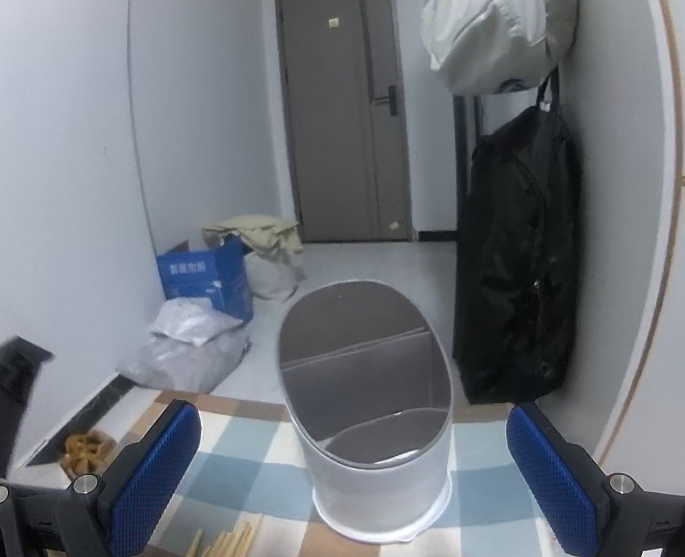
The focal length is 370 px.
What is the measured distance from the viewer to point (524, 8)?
0.274 m

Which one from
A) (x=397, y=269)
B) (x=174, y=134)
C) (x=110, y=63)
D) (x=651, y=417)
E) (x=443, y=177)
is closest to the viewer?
(x=651, y=417)

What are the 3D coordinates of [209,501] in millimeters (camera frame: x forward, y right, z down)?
(276, -124, 202)

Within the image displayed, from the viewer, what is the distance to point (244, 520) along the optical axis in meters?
0.257

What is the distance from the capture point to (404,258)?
2200 mm

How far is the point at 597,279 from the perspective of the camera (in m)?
0.378

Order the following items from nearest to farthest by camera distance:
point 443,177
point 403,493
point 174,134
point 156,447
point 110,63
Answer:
point 156,447 < point 403,493 < point 110,63 < point 174,134 < point 443,177

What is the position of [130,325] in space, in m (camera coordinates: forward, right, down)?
(1.178, -0.782, 0.163)

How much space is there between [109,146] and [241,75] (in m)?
1.197

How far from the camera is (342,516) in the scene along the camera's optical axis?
0.746 feet

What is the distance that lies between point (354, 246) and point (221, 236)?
3.564ft

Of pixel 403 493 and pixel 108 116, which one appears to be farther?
pixel 108 116

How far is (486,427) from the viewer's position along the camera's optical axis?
0.332 m

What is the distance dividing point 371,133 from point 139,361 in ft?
6.554

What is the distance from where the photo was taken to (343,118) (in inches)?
93.15

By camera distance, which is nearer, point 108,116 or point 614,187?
point 614,187

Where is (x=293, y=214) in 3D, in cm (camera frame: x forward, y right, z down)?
(265.2, -36.3, -47.2)

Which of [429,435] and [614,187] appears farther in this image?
[614,187]

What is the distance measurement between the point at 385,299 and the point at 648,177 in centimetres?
27.9

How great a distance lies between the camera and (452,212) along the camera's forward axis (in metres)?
2.427

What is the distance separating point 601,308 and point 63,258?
1.303 meters

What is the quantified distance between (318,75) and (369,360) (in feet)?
8.286

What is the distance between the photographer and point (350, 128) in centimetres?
238.5
